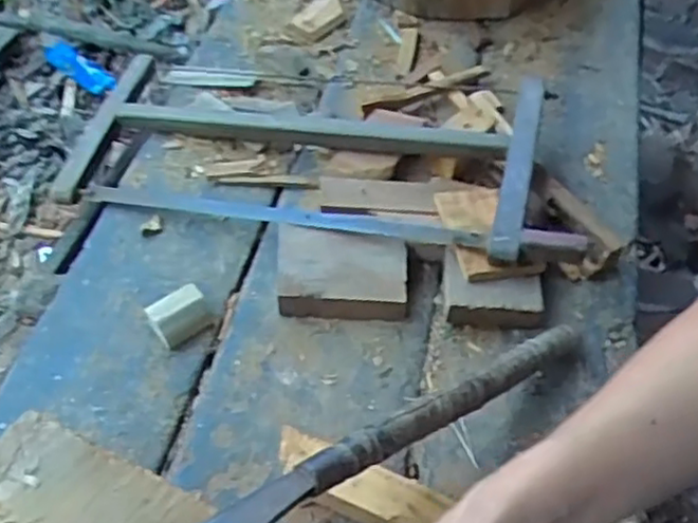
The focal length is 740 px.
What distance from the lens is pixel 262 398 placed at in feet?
2.465

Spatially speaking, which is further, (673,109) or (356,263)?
(673,109)

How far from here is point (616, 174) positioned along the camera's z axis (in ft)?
3.307

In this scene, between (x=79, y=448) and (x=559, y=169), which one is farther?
(x=559, y=169)

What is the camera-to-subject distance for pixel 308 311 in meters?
0.810

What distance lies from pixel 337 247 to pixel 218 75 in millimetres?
378

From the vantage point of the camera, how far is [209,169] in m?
0.951

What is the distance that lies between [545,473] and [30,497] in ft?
1.203

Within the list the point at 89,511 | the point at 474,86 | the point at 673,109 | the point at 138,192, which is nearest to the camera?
the point at 89,511

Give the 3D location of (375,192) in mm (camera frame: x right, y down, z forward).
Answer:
(33, -85, 908)

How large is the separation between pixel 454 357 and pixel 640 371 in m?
0.441

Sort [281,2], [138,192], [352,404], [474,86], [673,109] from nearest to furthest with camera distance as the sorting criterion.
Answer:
[352,404], [138,192], [474,86], [281,2], [673,109]

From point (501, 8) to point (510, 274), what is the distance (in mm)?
603

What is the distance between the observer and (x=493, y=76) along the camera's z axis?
3.603ft

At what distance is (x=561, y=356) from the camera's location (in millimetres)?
771

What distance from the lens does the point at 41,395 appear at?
74.3 cm

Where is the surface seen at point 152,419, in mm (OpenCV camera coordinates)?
(-195, 158, 734)

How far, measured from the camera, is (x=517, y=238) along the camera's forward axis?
0.798 m

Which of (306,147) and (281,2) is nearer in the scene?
(306,147)

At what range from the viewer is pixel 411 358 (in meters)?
0.795

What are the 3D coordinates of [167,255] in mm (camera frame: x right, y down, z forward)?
(-211, -7, 860)

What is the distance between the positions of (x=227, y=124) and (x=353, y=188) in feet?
0.639

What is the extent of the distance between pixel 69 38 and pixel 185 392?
134.4cm
